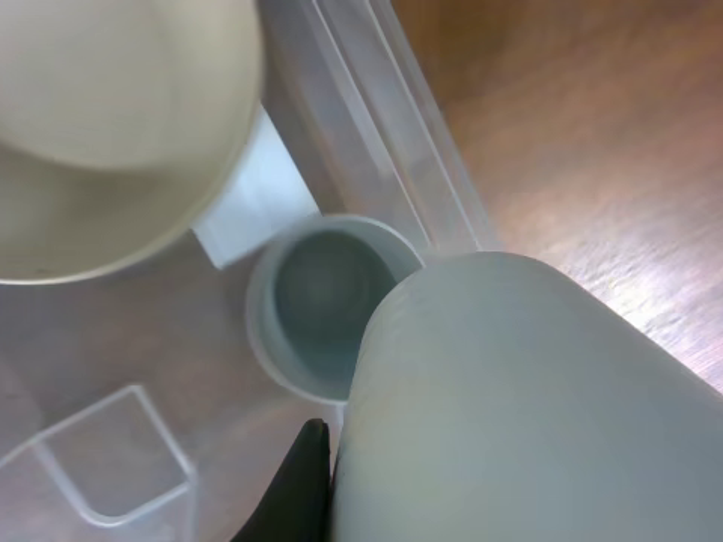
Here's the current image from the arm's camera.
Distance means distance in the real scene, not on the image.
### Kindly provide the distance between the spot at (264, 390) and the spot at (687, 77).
about 35.5 cm

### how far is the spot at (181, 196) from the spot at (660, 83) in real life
about 32.0 cm

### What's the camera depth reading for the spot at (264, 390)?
about 31.1 cm

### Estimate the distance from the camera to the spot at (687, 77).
about 33.9 cm

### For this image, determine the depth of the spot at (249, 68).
about 22.1 cm

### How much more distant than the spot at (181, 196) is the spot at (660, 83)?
about 10.1 cm

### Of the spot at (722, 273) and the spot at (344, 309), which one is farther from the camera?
the spot at (722, 273)

